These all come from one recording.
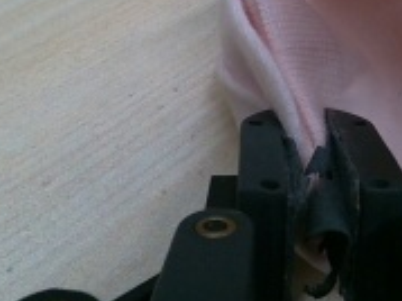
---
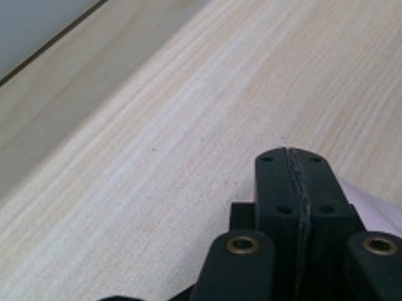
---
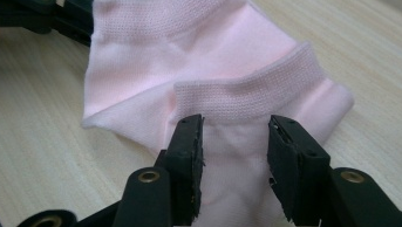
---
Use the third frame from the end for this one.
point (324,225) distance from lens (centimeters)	7.3
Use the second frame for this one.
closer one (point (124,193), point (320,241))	point (320,241)
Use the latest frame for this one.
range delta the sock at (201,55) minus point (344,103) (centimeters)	2.7
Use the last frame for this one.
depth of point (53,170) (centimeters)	13.3
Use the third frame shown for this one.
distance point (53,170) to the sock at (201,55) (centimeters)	9.5
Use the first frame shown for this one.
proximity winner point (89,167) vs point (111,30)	point (89,167)
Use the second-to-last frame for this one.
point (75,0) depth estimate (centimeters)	18.2
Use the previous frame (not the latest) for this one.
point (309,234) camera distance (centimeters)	6.2
